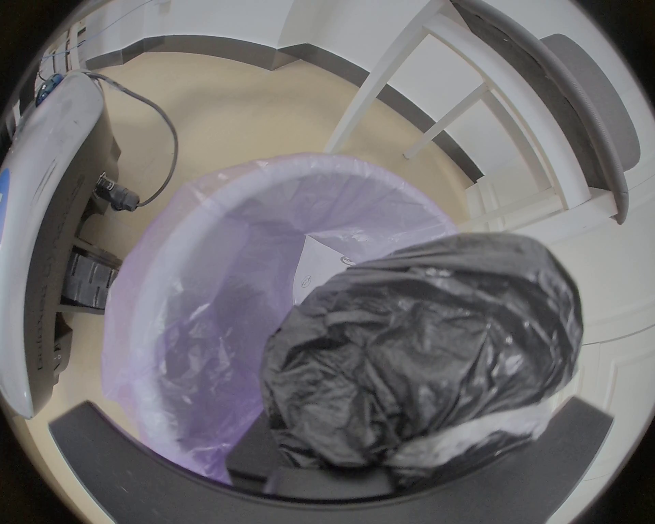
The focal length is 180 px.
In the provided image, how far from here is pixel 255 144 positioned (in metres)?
0.33

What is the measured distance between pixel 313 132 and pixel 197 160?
0.30 meters

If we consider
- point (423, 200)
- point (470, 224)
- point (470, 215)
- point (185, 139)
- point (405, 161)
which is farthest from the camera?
point (470, 215)

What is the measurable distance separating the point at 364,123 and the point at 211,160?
1.759 feet

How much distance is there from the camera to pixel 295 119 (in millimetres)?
406

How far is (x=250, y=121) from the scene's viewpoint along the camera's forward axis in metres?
0.35

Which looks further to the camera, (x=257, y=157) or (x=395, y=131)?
(x=395, y=131)

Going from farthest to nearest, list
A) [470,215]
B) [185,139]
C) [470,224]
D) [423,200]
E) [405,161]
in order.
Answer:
[470,215], [405,161], [470,224], [185,139], [423,200]

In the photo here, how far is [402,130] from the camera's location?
26.19 inches

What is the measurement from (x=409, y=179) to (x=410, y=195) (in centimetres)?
54.9

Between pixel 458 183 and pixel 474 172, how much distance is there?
0.670 feet

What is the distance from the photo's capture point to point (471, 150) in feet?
2.35

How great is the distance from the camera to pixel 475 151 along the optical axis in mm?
707

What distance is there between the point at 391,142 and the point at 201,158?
0.63 meters

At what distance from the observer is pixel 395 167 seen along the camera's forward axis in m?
0.53

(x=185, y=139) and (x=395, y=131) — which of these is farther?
(x=395, y=131)

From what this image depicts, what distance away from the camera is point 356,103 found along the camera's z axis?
0.27 meters

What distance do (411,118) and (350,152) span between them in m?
0.61

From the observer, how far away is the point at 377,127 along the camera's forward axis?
570 mm

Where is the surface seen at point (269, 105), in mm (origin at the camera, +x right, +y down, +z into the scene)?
(-162, -446, 386)

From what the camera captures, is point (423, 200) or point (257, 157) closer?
point (423, 200)

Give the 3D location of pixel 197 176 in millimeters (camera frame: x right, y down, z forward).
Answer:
(-246, -163, 269)

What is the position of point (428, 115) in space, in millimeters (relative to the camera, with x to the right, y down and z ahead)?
(509, -735, 648)
